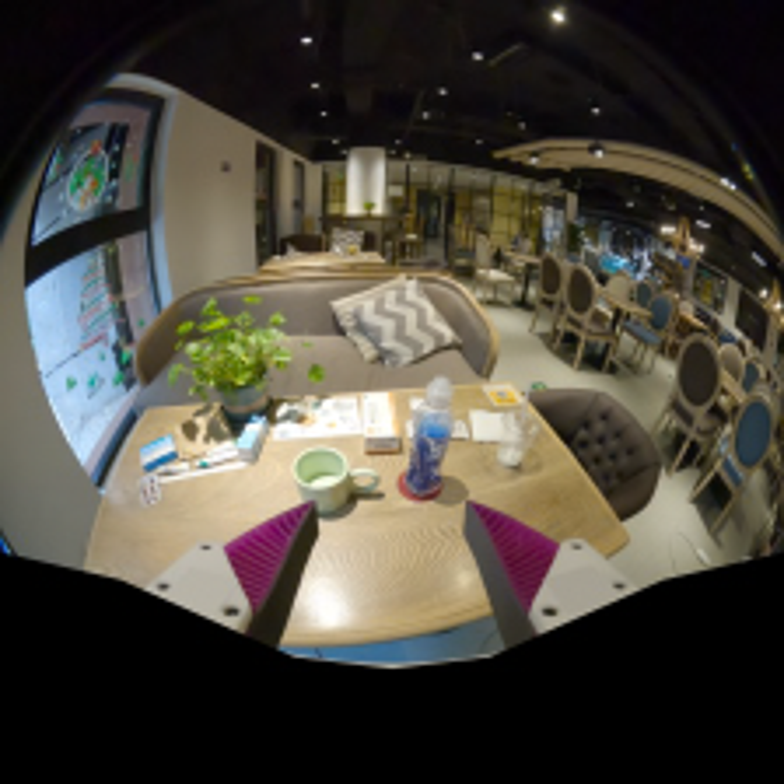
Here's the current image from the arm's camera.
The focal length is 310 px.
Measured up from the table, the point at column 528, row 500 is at 0 cm.
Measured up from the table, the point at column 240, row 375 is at 16 cm.
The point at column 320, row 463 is 4 cm above the table.
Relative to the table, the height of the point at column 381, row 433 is 5 cm.
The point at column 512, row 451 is 4 cm above the table.
